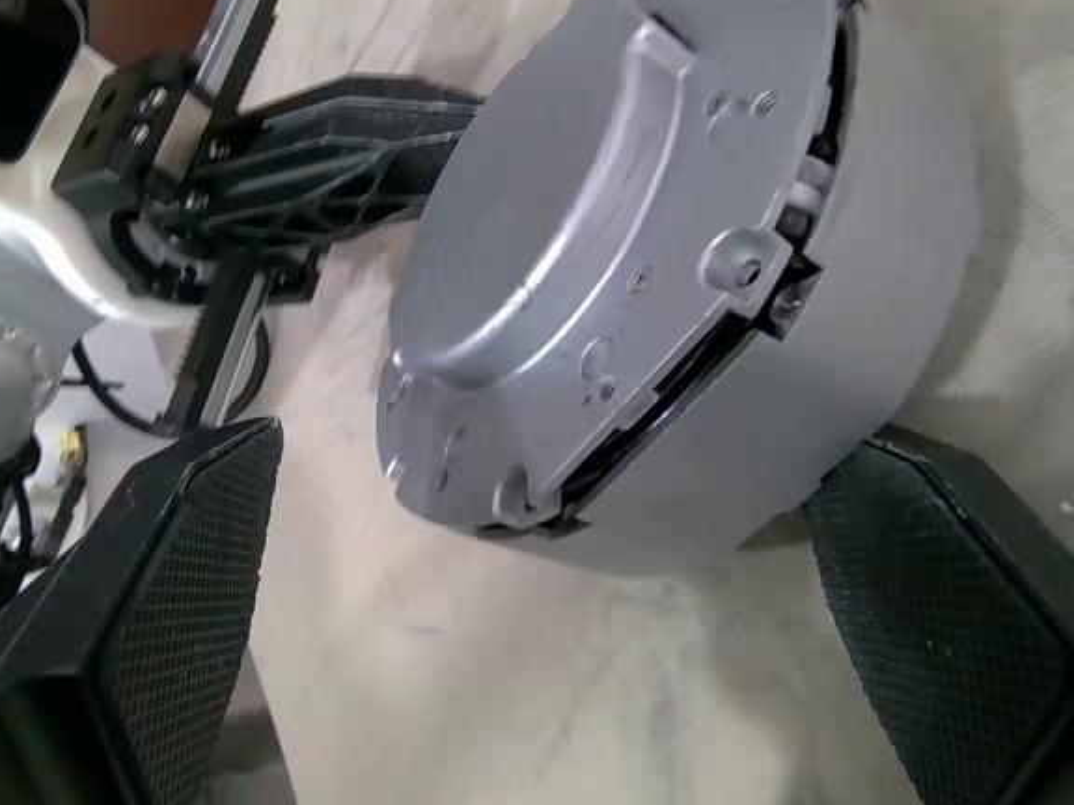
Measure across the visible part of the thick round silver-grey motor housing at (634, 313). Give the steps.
Physical size ≈ 7.4 cm
Opposite edges: (438, 521), (898, 35)
Apparent size = √((898 − 438)² + (521 − 35)²) = 669 px
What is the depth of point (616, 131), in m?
0.083
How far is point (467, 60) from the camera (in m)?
0.226
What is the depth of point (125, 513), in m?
0.071
